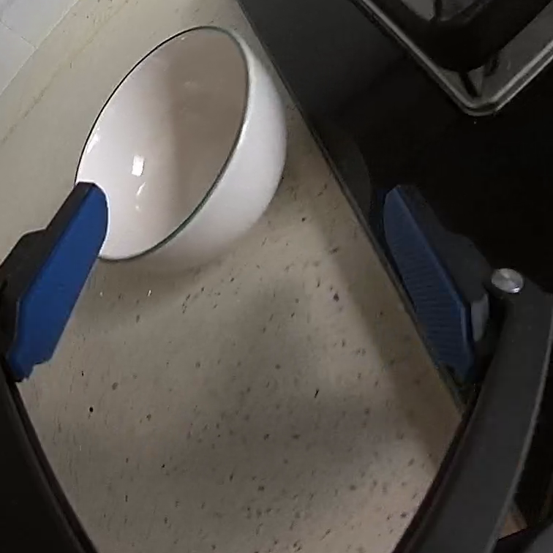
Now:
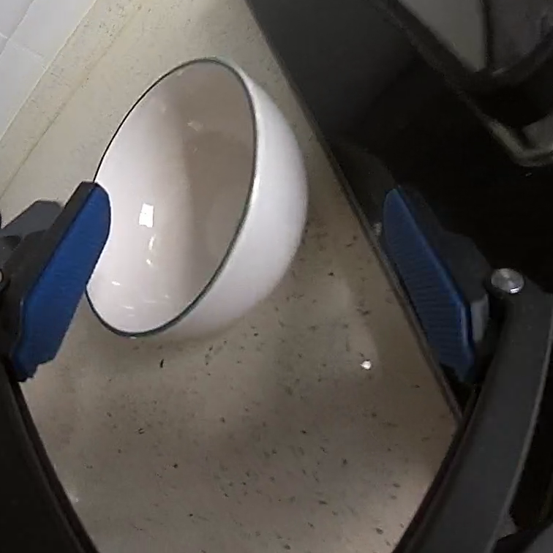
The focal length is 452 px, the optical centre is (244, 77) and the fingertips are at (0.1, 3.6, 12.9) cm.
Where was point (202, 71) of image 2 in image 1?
[198, 38]
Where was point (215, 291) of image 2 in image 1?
[193, 226]
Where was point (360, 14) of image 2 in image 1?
[344, 16]
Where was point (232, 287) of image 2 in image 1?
[211, 224]
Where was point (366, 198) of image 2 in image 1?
[340, 164]
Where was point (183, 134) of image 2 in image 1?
[173, 98]
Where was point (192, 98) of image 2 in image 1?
[186, 63]
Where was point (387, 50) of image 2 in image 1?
[368, 51]
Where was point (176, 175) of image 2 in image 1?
[164, 134]
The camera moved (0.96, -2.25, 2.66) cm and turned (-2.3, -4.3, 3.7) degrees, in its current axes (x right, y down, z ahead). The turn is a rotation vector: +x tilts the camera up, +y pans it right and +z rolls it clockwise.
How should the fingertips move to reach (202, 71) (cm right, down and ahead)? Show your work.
Match in image 1: (198, 38)
Lens distortion: small
With the camera's turn undone = (198, 38) rotated by (2.3, 4.3, -3.7) degrees = (229, 22)
Parallax in y = 22 - 71 = -49 px
Pixels from centre = 22 - 77 = -55 px
Depth = (focal length * move down - pixels from centre * move ahead) / parallax = (452 * (-2.25) - (-55) * 2.66) / (-49) = (-1017 - (-146.3)) / (-49) = -870.7 / (-49) = 17.8 cm
Right of the camera = (x - centre x) * depth / focal length = (202 - 244) * 17.8 / 452 = -1.7 cm
Down from the camera = (y - centre y) * depth / focal length = (71 - 77) * 17.8 / 452 = -0.2 cm
From the fingertips = (right, down, depth) - fingertips = (-1.7, -0.2, 17.8) - (0.1, 3.6, 12.9) = (-1.8, -3.8, 4.9) cm
If I closed now, would that point be between the fingertips? no
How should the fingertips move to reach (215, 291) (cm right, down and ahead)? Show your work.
Match in image 1: (193, 226)
Lens distortion: too large to triangulate
Depth ~ 12.3 cm
Right of the camera ~ -0.9 cm
Down from the camera ~ 6.3 cm
From the fingertips = (right, down, depth) - fingertips = (-0.9, 6.3, 12.3) - (0.1, 3.6, 12.9) = (-1.0, 2.7, -0.6) cm
If I closed now, would that point be between the fingertips? no
